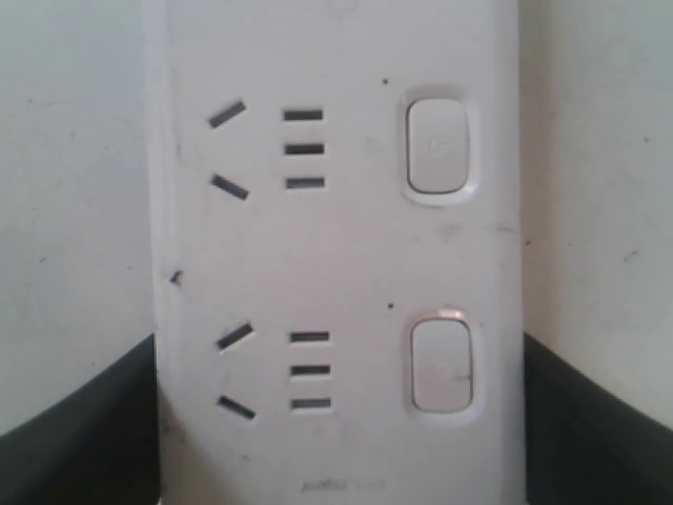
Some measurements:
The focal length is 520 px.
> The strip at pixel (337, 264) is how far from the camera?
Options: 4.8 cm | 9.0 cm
9.0 cm
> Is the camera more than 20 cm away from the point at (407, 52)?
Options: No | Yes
No
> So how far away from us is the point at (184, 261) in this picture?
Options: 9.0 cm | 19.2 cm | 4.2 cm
9.0 cm
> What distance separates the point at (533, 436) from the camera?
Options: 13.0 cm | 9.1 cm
9.1 cm
